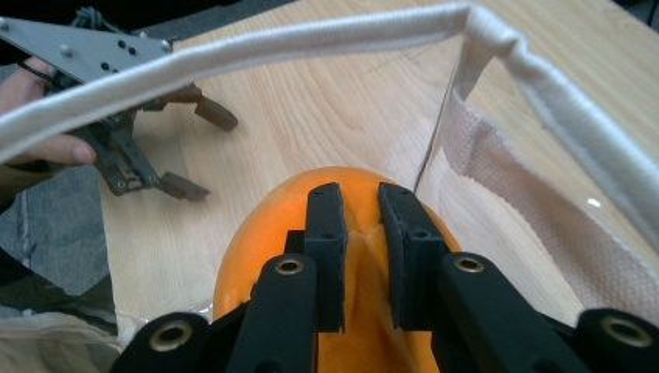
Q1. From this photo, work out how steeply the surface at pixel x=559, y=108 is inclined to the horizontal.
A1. 73°.

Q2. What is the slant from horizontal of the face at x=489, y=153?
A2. 75°.

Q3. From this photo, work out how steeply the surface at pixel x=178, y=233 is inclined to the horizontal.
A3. 0°.

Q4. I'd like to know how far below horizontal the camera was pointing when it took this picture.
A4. 63°.

